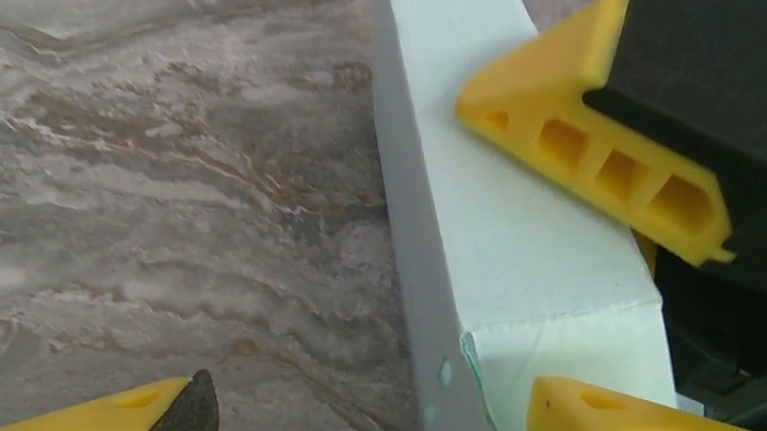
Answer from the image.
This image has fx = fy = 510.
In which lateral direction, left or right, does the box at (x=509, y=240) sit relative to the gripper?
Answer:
My answer: right.
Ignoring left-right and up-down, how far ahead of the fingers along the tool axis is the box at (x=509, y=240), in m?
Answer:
Approximately 0.028 m.
